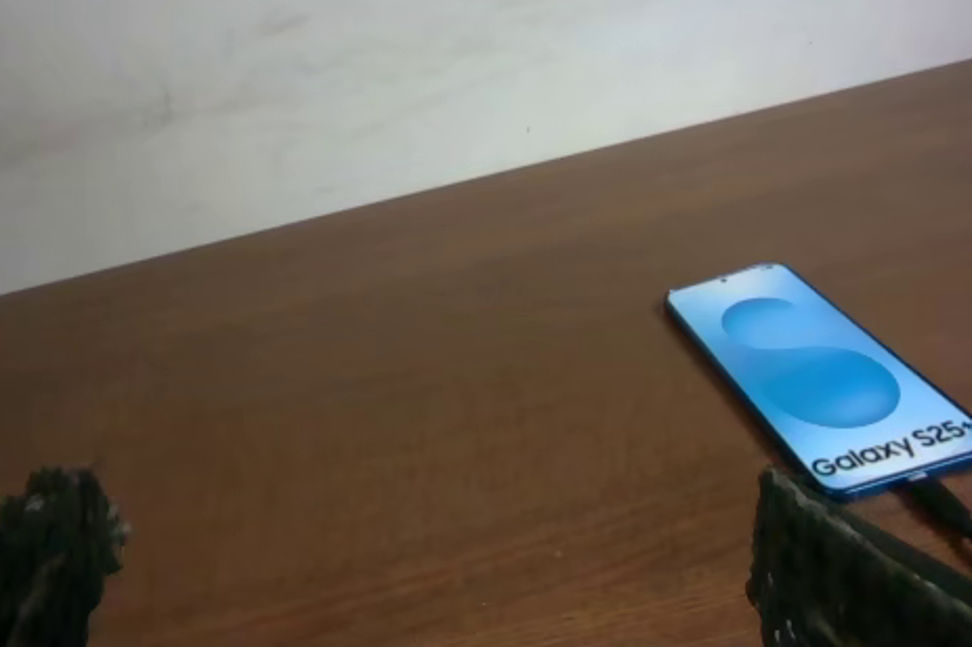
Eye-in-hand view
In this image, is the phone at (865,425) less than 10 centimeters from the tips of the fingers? nope
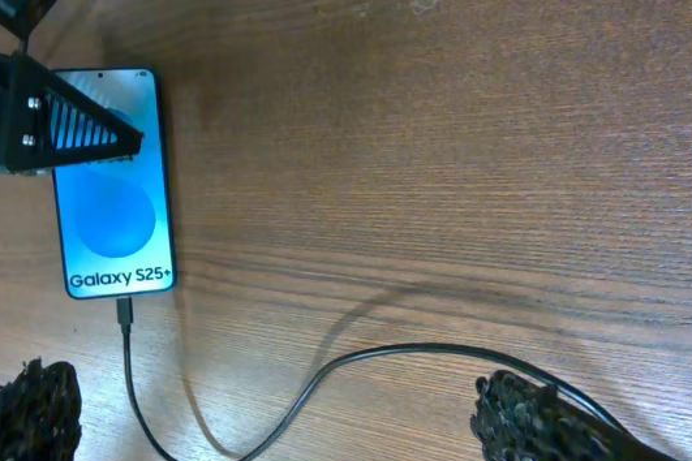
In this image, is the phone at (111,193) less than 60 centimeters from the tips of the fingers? yep
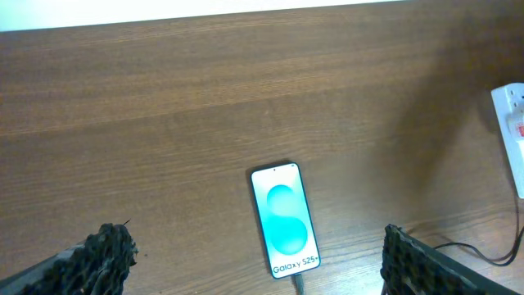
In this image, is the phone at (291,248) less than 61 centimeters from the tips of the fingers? yep
